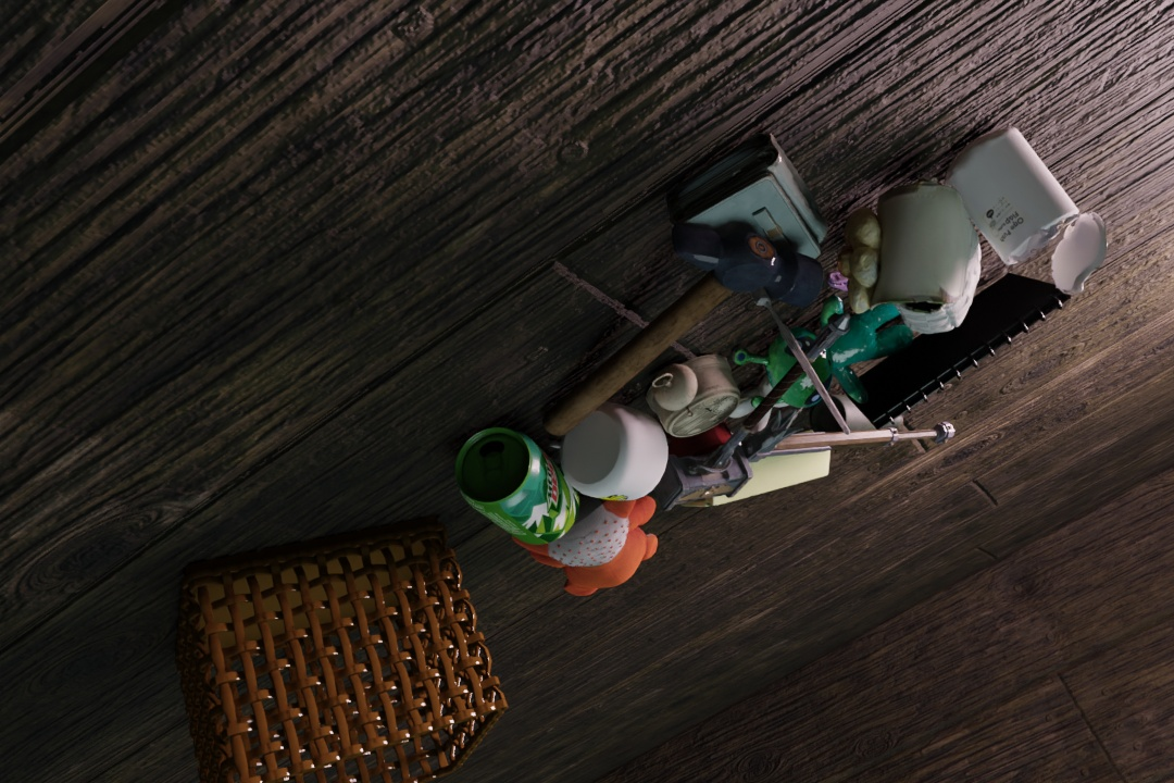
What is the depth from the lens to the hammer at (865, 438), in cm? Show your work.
Opposite edges: (752, 453), (954, 435)
True size across the line of sight ≈ 24.1 cm
Apparent size = √((954 - 752)² + (453 - 435)²) = 203 px
Focal length ≈ 1000 px
Depth = focal length · true size / apparent size = 1000 · 24.1 / 203 = 118.7 cm
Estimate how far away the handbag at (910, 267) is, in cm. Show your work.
Opposite edges: (917, 182), (917, 334)
True size across the line of sight ≈ 13.6 cm
Apparent size = 334 - 182 = 152 px
Depth = focal length · true size / apparent size = 1000 · 13.6 / 152 = 89.5 cm
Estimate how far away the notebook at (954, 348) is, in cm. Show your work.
Opposite edges: (864, 412), (1051, 283)
True size across the line of sight ≈ 24.3 cm
Apparent size = √((1051 - 864)² + (412 - 283)²) = 227 px
Depth = focal length · true size / apparent size = 1000 · 24.3 / 227 = 107.0 cm
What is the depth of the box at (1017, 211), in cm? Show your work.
Opposite edges: (964, 148), (1088, 279)
True size across the line of sight ≈ 15.6 cm
Apparent size = √((1088 - 964)² + (279 - 148)²) = 180 px
Depth = focal length · true size / apparent size = 1000 · 15.6 / 180 = 86.7 cm
